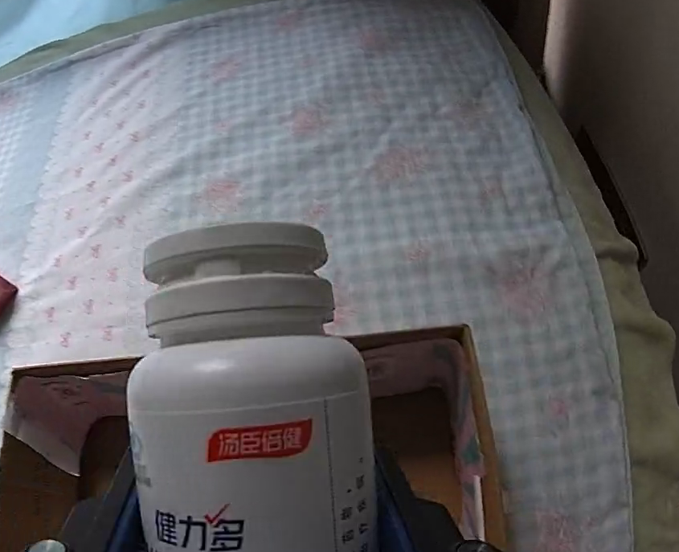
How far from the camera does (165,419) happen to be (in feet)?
0.25

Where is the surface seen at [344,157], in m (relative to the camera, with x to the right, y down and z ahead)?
(0.007, -0.114, 0.468)

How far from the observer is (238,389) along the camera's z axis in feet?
0.25

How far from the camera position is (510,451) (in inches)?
12.97

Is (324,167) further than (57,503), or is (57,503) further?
(324,167)

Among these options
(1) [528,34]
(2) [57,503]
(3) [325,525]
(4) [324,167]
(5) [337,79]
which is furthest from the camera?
(1) [528,34]

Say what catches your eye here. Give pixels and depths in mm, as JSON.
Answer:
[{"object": "white supplement bottle", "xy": [258, 492], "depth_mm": 74}]

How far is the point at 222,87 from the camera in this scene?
0.54 metres

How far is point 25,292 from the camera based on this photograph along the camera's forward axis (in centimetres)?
43.8

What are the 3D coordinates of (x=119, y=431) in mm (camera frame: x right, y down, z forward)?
(-176, 124, 355)

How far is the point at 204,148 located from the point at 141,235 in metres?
0.12

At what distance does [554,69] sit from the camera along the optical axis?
2.482 ft

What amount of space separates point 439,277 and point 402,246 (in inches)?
1.67

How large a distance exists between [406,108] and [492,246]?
0.18 metres

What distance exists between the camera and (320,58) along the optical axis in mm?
546

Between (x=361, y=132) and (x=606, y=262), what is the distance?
0.26m

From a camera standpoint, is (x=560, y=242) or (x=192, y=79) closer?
(x=560, y=242)

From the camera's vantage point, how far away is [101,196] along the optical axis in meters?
0.48
